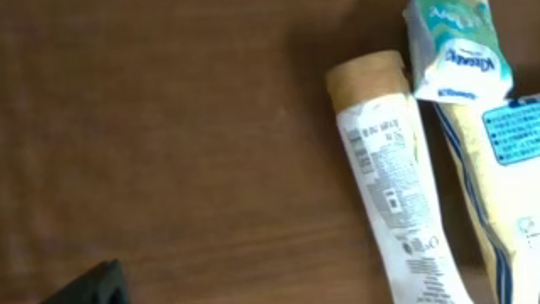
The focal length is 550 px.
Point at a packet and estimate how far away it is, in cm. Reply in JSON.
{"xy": [463, 75], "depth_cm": 31.6}
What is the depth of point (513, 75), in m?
0.37
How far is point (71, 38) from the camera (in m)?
0.35
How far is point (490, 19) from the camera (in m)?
0.34
